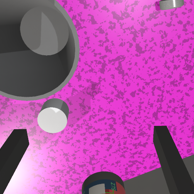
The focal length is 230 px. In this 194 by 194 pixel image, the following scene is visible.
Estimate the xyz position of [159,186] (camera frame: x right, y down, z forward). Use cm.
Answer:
(9.0, 13.0, 32.3)

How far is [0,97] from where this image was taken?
262 mm

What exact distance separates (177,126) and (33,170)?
0.646 ft

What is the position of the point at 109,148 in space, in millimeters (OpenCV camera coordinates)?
(17, 68, 295)

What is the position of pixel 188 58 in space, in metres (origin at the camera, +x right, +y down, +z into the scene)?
(0.104, -0.043, 0.251)

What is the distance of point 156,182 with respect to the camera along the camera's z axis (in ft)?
1.049

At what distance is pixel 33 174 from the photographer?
1.007 feet

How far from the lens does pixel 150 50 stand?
24.6 centimetres

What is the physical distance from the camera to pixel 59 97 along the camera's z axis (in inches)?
10.41

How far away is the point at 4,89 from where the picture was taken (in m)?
0.168

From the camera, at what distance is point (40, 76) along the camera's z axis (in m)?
0.196

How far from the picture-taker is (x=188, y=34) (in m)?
0.240

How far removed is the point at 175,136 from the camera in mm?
291
